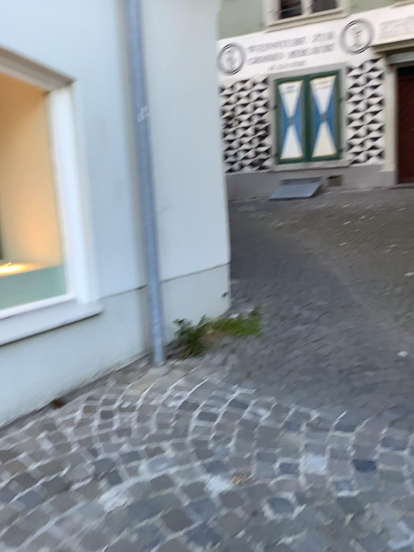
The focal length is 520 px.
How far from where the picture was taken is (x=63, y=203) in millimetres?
2685

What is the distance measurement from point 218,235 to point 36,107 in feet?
4.58

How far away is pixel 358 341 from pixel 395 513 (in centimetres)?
161

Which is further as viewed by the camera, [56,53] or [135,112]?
[135,112]

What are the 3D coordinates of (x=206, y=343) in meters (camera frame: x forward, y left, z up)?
(3.30, 0.00, -0.43)

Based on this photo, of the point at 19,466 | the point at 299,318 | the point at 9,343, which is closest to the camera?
the point at 19,466

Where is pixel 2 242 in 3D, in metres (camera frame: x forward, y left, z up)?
(3.02, 1.18, 0.19)

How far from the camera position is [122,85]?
2.76 metres

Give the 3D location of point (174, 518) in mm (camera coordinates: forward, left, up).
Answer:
(1796, 111, -830)

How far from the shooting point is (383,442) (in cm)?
221

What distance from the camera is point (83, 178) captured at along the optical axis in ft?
8.80

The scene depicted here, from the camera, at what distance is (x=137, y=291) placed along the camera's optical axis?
10.0 feet

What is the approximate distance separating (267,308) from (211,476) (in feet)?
6.50

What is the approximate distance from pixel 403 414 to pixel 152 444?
1129mm

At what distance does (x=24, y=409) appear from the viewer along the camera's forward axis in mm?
2467

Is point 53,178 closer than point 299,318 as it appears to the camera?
Yes

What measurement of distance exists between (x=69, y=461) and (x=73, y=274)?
970 mm

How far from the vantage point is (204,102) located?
134 inches

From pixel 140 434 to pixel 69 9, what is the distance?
1.99 m

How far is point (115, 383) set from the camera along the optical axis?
9.40ft

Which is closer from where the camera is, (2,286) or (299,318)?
(2,286)

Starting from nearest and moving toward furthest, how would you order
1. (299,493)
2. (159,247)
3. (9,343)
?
(299,493) → (9,343) → (159,247)

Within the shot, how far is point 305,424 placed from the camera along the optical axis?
7.86 ft
